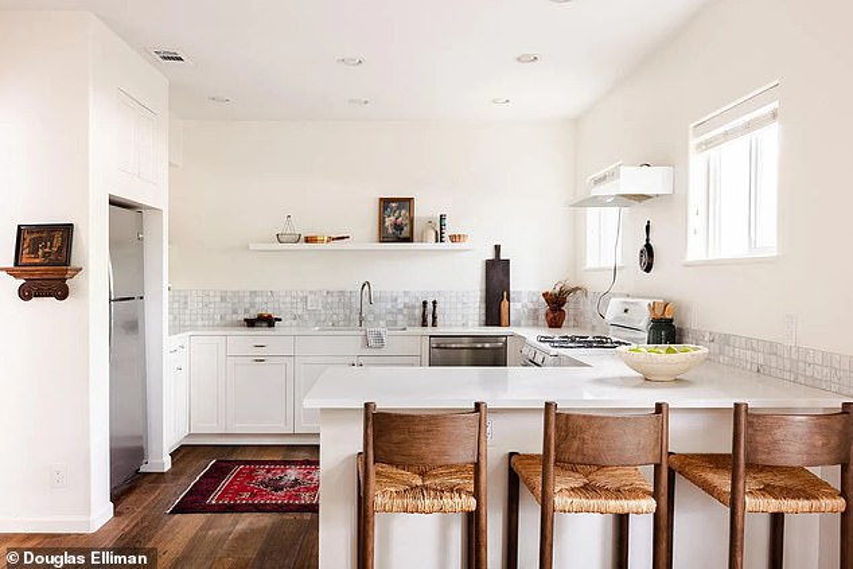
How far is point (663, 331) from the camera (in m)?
3.686
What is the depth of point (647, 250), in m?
4.203
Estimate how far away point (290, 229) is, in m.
5.777
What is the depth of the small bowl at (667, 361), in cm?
277.9
